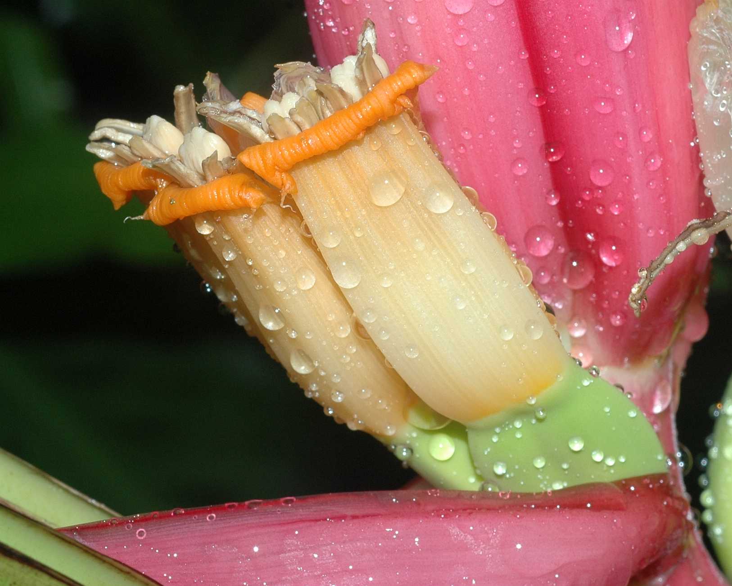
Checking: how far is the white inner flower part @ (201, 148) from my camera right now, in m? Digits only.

0.133

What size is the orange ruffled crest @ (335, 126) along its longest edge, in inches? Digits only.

0.8

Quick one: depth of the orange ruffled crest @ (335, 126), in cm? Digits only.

12.8

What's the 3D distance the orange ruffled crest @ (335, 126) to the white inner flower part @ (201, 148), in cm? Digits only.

1.5

